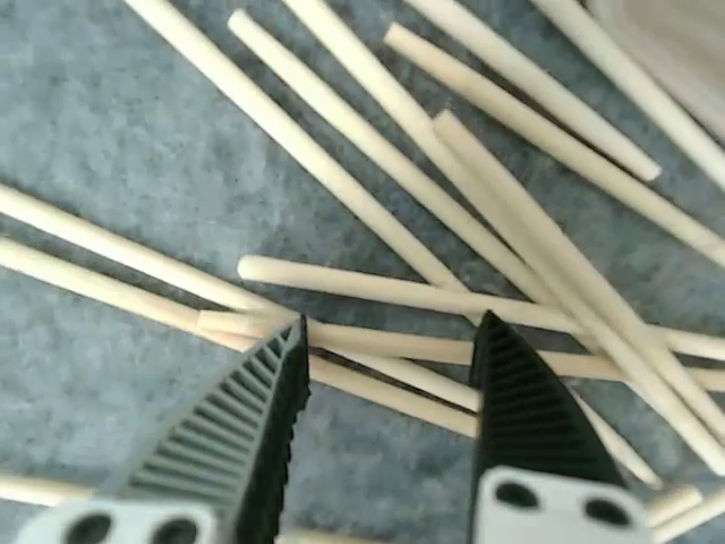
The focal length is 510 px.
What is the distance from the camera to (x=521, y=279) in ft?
0.401

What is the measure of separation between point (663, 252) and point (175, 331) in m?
0.120

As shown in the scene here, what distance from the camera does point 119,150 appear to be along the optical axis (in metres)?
0.111

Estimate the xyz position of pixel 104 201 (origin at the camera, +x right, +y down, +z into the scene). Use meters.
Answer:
(-0.055, -0.015, 0.114)

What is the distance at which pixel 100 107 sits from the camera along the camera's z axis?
0.356 ft

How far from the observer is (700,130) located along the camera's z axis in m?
0.115

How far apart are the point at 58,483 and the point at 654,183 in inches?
6.54

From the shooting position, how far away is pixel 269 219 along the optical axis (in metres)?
0.117

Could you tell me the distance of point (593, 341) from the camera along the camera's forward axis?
127 mm

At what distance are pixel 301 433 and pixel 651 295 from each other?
3.75 inches

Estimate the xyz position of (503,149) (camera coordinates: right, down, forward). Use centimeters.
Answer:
(3.4, -2.7, 11.8)

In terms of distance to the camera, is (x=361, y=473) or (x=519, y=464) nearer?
(x=519, y=464)

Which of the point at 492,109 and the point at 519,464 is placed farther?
the point at 492,109

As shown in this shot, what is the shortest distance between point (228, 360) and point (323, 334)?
0.080 feet

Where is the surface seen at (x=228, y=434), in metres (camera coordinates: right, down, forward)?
(-0.022, 0.029, 0.090)

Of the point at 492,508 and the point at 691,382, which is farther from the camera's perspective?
the point at 691,382

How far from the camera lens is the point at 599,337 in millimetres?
124

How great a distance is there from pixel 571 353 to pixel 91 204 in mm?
119

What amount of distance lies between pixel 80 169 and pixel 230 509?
0.079 meters

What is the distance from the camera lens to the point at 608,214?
124mm

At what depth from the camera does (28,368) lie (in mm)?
122
